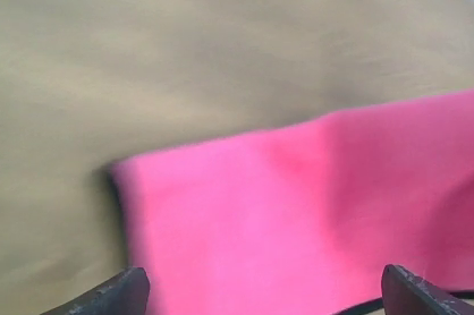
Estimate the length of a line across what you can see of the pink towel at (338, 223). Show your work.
Actual size ≈ 14.8 cm
Edge pixels: (315, 119), (358, 314)
Size in pixels = sqrt((358 - 315)^2 + (314 - 119)^2) = 200 px
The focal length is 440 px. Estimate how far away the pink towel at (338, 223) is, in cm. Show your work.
Depth = focal length * actual size / size in pixels = 440 * 14.8 / 200 = 32.6 cm
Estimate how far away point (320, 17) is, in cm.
38.8
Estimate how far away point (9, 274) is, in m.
0.211
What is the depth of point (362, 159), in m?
0.308
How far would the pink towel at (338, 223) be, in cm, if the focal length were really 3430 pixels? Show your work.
Depth = focal length * actual size / size in pixels = 3430 * 14.8 / 200 = 253.8 cm
